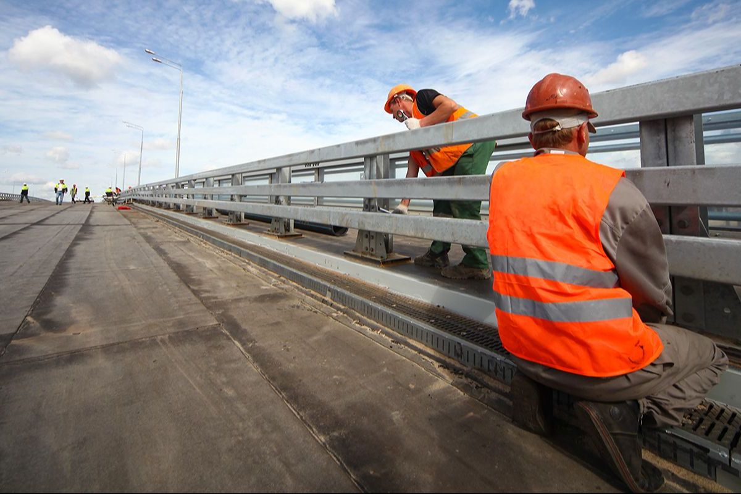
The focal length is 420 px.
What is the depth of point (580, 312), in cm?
128.7
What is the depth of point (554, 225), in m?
1.324
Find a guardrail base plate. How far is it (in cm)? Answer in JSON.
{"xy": [378, 259], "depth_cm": 292.0}
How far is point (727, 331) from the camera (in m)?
1.529
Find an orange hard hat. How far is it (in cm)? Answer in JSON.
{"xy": [558, 96], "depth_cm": 145.9}
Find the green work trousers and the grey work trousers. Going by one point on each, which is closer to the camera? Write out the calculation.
Green work trousers: at (465, 207), depth ≈ 281.2 cm
Grey work trousers: at (651, 381), depth ≈ 131.2 cm
Comparison: 131.2 < 281.2
Answer: grey work trousers
